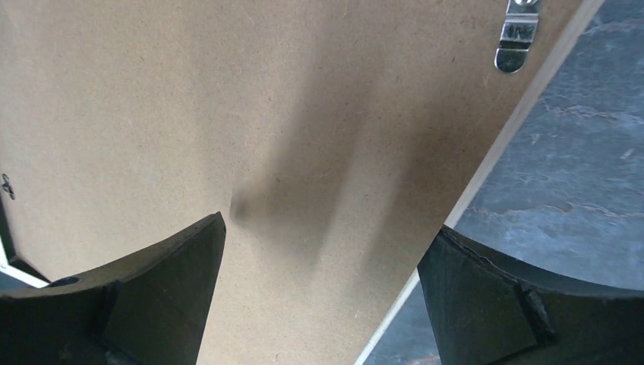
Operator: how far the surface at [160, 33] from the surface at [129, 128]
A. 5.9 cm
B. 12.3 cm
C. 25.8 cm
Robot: A. 5.9 cm
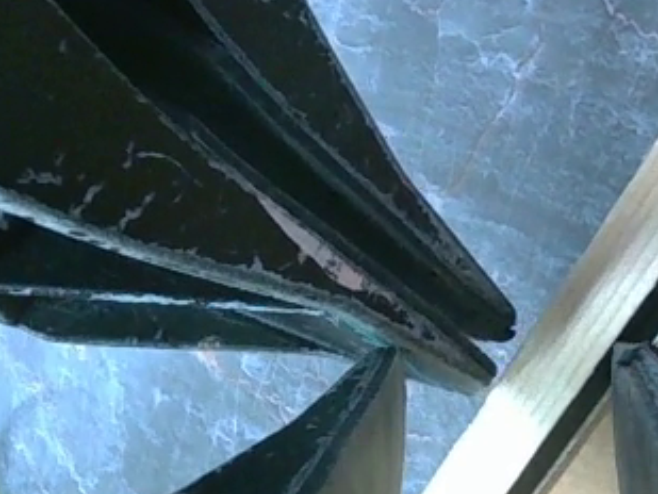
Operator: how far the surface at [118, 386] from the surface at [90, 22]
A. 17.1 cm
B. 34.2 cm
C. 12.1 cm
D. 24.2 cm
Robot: D. 24.2 cm
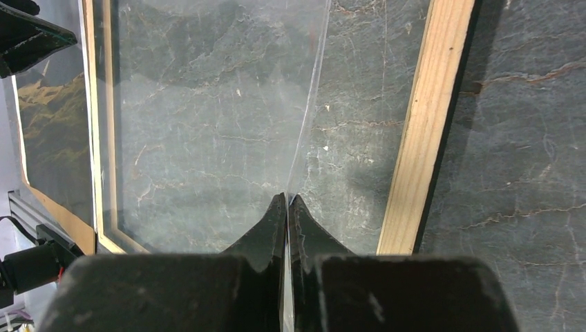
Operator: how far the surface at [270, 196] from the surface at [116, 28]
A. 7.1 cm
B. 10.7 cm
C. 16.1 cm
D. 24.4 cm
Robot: D. 24.4 cm
